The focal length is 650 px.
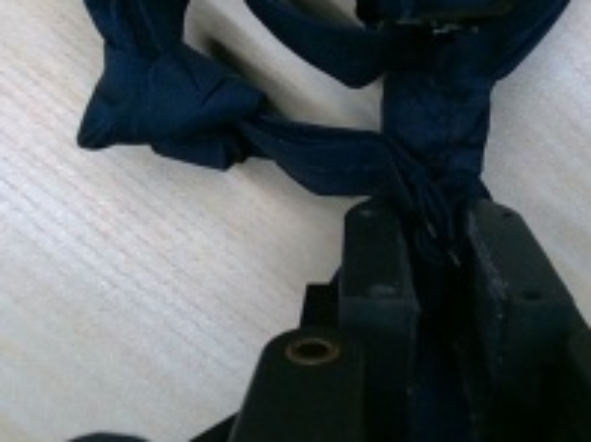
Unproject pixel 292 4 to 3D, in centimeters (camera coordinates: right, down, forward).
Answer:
(0.0, -3.5, 10.6)

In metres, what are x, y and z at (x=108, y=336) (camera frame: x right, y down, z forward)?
(-0.034, 0.022, 0.125)

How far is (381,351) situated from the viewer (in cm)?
7.6

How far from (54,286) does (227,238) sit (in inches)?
1.30

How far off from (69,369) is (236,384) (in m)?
0.031

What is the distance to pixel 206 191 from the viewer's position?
0.121 m

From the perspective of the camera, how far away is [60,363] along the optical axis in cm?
12.6

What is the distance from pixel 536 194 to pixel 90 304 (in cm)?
8.6

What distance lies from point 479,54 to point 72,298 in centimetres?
8.5

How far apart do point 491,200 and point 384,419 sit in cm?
4.2

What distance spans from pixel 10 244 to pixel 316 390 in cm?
8.1

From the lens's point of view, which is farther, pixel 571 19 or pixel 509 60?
pixel 571 19

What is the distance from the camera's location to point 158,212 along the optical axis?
12.3 cm

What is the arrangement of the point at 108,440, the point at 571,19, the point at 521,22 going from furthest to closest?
1. the point at 571,19
2. the point at 521,22
3. the point at 108,440

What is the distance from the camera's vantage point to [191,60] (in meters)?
0.094

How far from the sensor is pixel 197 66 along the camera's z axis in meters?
0.093

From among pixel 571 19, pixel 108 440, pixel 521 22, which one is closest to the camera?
pixel 108 440

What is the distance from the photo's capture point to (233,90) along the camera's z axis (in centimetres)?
9.2

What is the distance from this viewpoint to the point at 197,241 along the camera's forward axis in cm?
12.2

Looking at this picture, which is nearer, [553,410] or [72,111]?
[553,410]

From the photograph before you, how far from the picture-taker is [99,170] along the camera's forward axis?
12.3 centimetres

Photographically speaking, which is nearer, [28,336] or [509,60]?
[509,60]

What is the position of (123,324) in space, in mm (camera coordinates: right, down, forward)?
(-32, 19, 125)
